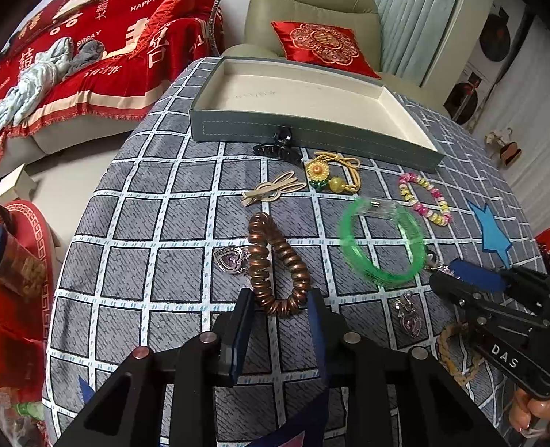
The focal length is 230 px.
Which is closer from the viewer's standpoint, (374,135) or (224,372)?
(224,372)

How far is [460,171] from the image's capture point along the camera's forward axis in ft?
0.904

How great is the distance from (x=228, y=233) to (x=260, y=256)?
3.3cm

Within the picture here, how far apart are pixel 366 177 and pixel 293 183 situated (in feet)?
0.261

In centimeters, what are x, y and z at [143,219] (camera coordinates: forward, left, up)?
(14.9, 9.9, 0.5)

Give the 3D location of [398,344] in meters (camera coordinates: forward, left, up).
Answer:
(0.119, -0.084, -0.081)

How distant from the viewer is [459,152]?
1.062ft

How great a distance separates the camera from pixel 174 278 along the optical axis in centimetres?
12.9

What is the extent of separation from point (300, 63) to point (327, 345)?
1.293 ft

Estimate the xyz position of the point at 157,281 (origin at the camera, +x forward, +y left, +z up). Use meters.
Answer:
(0.126, 0.075, -0.036)

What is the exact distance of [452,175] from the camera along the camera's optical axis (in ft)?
0.848

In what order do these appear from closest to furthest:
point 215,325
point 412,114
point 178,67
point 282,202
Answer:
point 215,325, point 282,202, point 412,114, point 178,67

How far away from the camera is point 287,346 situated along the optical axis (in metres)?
0.114

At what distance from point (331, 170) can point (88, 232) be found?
0.214m

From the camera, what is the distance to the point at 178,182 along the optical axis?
0.172 m

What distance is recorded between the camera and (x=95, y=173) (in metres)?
0.844

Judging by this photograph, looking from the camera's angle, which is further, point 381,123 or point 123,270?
point 381,123

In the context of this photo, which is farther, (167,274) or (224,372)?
(167,274)

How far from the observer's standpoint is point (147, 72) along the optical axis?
583 millimetres

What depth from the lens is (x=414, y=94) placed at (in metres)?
0.741

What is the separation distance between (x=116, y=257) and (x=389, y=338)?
195 mm

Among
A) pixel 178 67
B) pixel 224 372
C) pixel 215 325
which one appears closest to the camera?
pixel 224 372

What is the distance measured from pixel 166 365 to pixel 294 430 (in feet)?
0.271
